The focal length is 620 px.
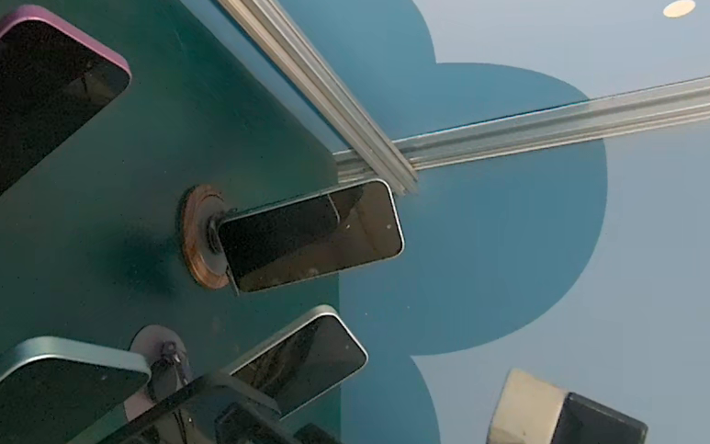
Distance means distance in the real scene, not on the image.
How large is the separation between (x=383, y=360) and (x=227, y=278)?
33.3 centimetres

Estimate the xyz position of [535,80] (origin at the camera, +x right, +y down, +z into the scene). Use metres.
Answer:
(0.189, -0.152, 0.778)

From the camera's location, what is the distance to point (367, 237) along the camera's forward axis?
52.5 cm

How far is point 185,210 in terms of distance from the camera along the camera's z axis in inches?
20.74

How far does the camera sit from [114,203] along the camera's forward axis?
0.45 m

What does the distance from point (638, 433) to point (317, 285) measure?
0.56 meters

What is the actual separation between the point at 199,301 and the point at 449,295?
38.9 centimetres

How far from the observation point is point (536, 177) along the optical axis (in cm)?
85.2

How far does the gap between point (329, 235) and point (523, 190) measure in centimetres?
40.2

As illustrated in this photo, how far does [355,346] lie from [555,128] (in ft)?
1.60

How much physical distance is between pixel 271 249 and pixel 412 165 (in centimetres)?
40.8

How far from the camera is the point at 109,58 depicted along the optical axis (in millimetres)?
245

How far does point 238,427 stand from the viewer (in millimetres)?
256

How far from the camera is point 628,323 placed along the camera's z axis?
0.79 metres

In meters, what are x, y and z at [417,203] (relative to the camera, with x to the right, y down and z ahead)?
(0.071, -0.024, 0.892)

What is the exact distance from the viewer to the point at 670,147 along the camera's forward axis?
817 millimetres

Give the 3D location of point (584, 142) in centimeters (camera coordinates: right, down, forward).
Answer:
(25.5, -9.3, 84.5)

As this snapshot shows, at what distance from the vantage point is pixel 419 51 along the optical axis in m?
0.71
